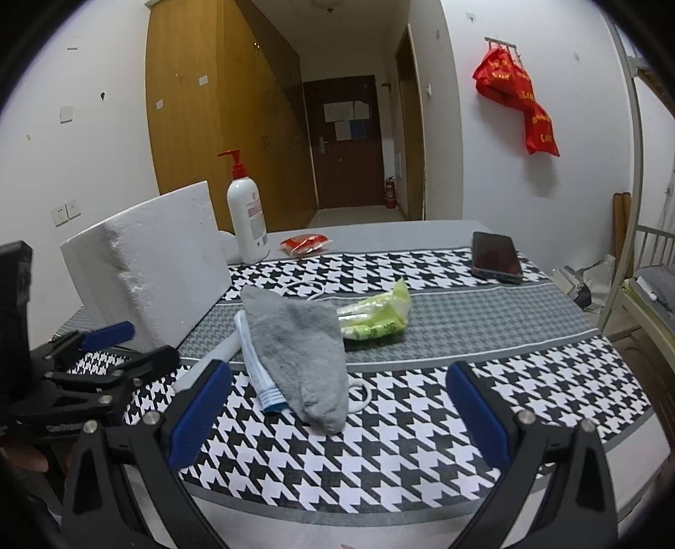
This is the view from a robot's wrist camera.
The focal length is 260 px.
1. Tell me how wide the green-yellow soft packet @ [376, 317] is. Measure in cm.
I'd estimate 3.9 cm.
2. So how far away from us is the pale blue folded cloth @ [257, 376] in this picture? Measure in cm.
The camera is 18.2 cm from the pale blue folded cloth @ [257, 376].
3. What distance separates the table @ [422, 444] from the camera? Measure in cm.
14.2 cm, roughly.
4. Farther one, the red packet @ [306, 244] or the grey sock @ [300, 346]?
I think the red packet.
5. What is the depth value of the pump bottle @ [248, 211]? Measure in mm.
The depth is 390 mm.
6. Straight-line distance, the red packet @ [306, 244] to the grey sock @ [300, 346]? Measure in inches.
It comes to 9.7 in.
